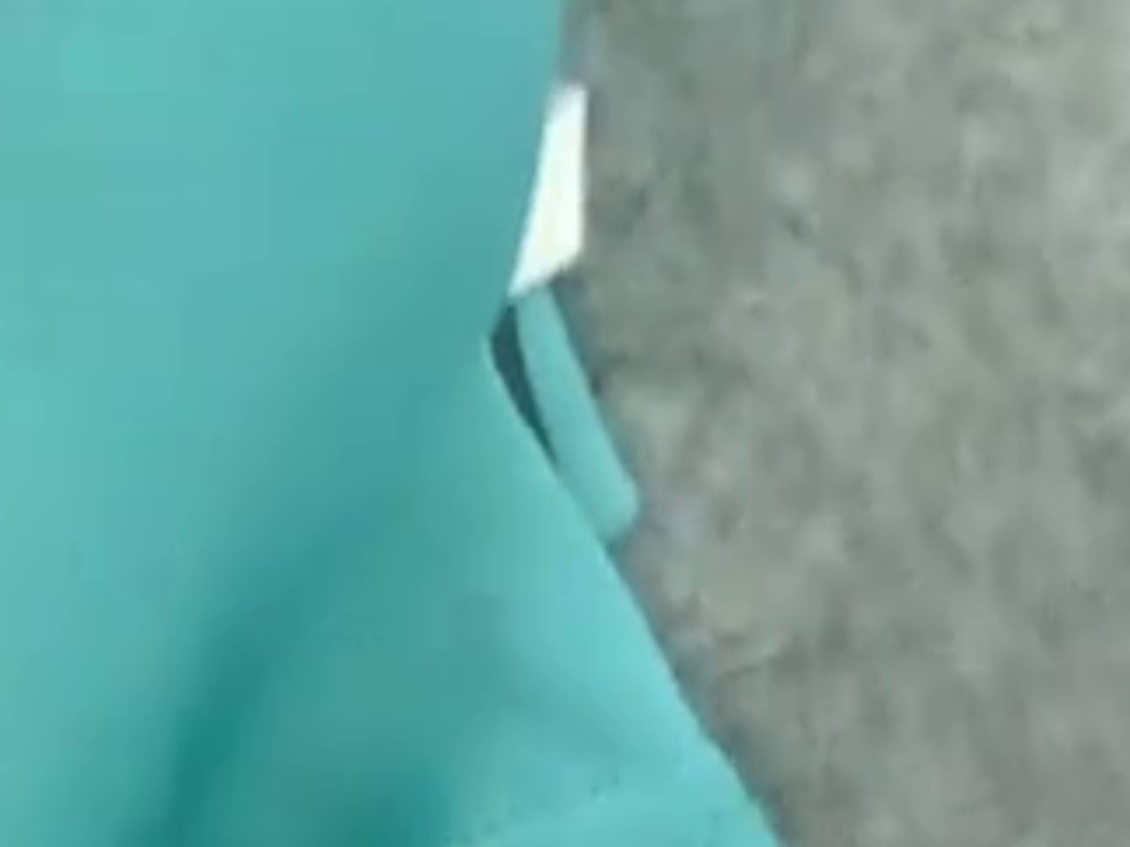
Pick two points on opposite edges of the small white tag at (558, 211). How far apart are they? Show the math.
Real size ≈ 1.4 cm
Edge pixels: (544, 280), (584, 89)
Size in the image = √((584 - 544)² + (280 - 89)²) = 195 px
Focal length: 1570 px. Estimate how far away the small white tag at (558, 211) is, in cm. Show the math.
Depth = focal length × real size / size in the image = 1570 × 1.4 / 195 = 11.3 cm
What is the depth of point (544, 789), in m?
0.123
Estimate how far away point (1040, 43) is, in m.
0.117
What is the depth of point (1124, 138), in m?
0.120
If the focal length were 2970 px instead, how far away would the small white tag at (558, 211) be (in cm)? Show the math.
Depth = focal length × real size / size in the image = 2970 × 1.4 / 195 = 21.3 cm
